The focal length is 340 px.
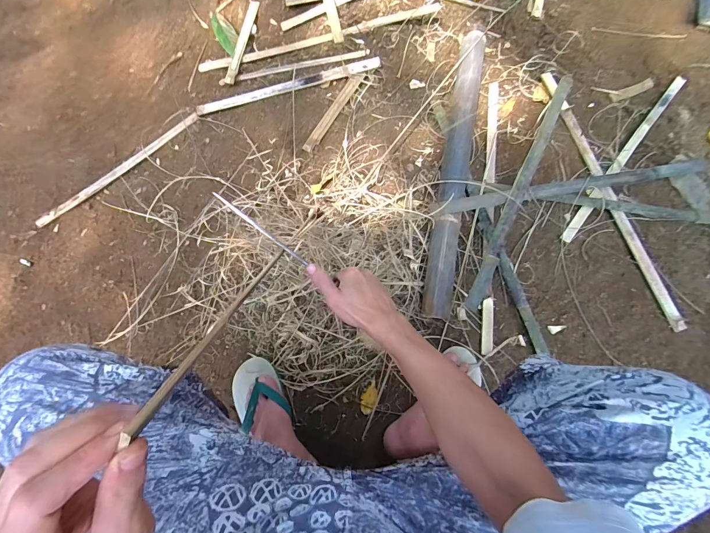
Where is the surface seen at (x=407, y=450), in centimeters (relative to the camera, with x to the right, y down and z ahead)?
(9.3, 33.1, 60.8)

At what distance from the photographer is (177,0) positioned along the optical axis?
3.228 feet

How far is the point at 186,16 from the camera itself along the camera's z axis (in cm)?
96.5

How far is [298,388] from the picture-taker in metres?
0.694

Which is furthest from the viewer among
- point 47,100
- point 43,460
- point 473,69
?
point 47,100

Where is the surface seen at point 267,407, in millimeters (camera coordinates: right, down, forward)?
(-175, 282, 675)

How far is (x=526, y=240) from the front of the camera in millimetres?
834

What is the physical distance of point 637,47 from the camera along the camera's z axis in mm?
1012

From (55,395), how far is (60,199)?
2.448 feet

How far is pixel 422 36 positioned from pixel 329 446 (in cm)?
105.5

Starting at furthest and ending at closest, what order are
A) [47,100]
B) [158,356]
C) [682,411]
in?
1. [47,100]
2. [158,356]
3. [682,411]

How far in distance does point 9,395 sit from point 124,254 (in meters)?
0.544

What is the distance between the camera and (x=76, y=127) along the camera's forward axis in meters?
0.911

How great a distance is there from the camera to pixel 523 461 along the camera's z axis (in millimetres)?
325

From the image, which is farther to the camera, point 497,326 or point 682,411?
point 497,326

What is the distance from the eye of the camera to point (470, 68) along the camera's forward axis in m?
0.836

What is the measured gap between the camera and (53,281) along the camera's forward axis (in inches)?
31.41

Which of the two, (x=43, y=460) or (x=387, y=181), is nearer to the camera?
(x=43, y=460)

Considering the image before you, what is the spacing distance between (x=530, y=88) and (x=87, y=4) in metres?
1.363

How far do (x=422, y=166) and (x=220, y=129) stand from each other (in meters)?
0.536

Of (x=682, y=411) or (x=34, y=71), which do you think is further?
(x=34, y=71)

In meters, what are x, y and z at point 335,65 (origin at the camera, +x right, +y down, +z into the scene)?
(-0.050, -0.521, 0.876)

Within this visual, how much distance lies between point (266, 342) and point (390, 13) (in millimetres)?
917
